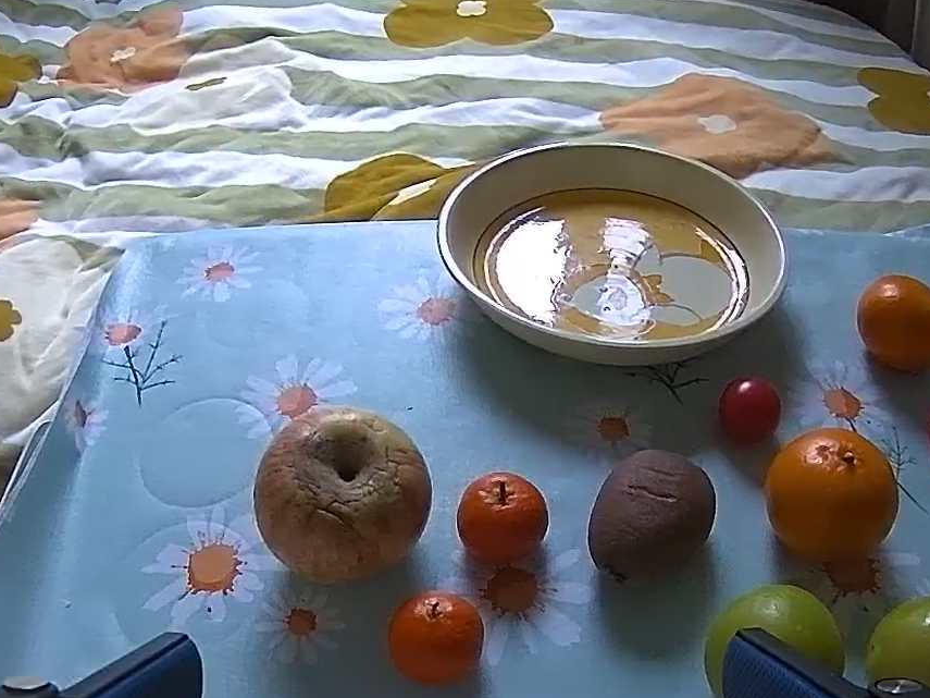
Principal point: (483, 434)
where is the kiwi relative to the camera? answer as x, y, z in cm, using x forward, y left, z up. (31.7, -7.6, -2.4)
